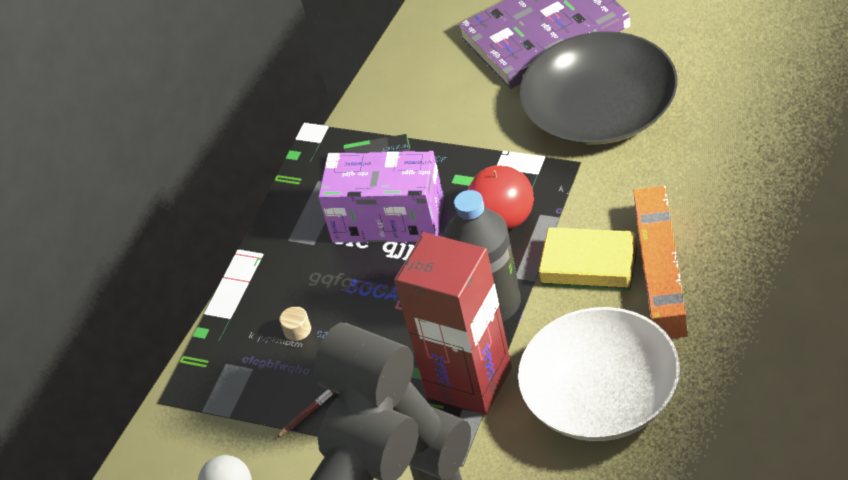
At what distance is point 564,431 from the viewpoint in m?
1.844

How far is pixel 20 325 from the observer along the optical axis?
7.540 ft

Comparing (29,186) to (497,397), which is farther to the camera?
(29,186)

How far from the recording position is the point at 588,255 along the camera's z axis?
2019mm

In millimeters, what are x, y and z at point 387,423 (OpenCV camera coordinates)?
(-31, 156, 1521)

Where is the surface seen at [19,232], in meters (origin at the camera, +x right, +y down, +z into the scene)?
(-0.508, -0.009, 2.252)

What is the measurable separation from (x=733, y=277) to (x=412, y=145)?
44.8 centimetres

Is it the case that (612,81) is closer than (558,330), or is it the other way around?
(558,330)

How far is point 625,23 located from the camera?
2289mm

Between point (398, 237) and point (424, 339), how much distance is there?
26.4cm

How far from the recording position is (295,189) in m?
2.200

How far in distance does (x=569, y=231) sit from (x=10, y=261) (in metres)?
0.714

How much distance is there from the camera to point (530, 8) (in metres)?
2.315

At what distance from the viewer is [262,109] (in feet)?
8.986

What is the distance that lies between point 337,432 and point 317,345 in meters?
0.505

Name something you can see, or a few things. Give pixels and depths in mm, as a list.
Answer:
- box [454, 322]: 1818 mm
- bowl [598, 87]: 2227 mm

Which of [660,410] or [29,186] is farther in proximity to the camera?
[29,186]

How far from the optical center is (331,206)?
81.92 inches
